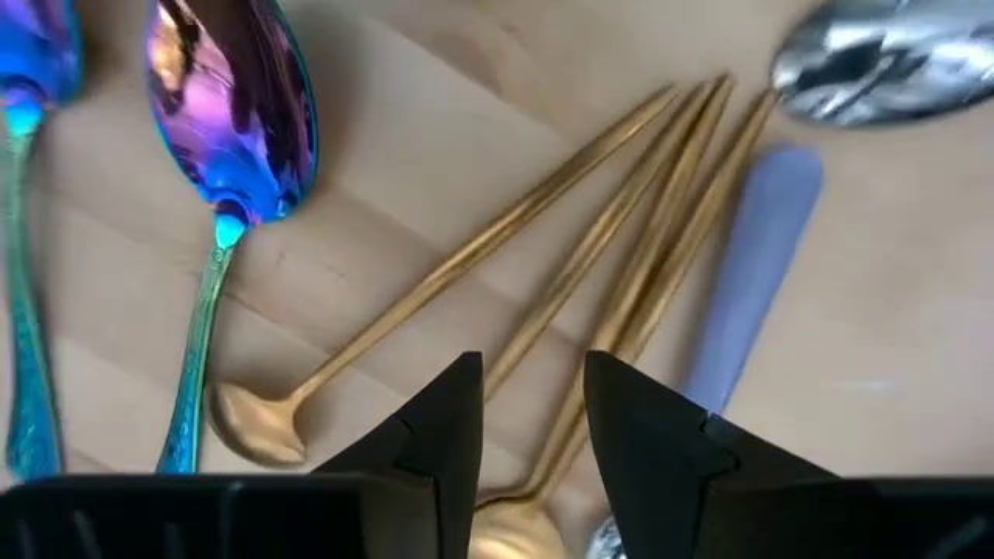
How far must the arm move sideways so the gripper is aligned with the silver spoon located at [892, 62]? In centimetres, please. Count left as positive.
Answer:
-7.5
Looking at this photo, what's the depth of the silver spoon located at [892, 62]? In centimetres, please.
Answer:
10.6
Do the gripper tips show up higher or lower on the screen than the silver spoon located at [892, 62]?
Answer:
lower
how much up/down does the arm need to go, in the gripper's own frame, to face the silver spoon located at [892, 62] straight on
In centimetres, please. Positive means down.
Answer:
-6.2
